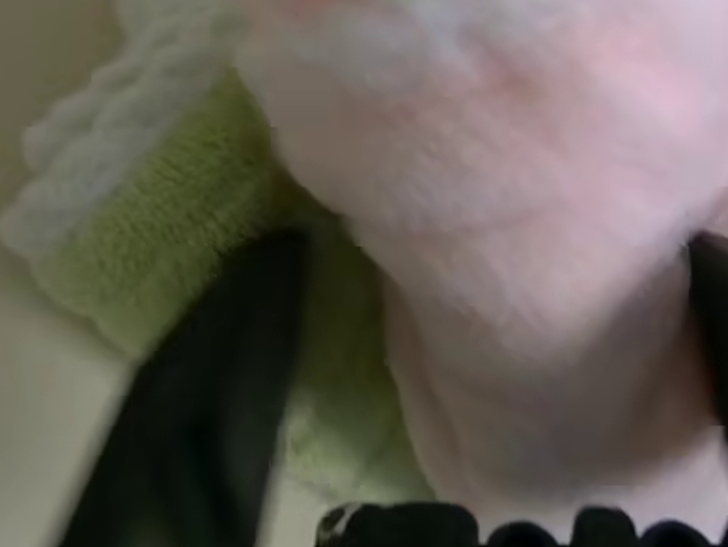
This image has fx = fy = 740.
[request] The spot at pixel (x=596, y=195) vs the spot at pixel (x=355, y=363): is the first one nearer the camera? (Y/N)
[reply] Y
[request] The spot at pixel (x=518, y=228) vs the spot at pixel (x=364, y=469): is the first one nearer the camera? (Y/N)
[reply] Y
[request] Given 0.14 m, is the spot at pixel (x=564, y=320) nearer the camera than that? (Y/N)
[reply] Y
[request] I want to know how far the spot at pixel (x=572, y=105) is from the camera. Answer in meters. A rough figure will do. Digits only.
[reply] 0.08
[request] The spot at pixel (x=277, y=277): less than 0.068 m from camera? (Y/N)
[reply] N
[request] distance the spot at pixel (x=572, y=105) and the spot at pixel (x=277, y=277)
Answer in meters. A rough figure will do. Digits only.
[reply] 0.04
